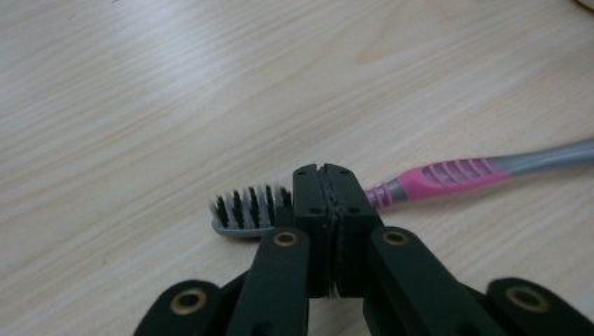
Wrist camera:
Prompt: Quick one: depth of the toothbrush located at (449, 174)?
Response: 121 mm

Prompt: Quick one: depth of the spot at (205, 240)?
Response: 125 mm

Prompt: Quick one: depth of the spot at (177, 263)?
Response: 121 mm

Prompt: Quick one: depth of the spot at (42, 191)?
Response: 142 mm

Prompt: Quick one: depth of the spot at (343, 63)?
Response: 161 mm

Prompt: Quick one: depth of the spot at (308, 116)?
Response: 148 mm

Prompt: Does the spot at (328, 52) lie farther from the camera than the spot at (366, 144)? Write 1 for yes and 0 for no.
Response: 1

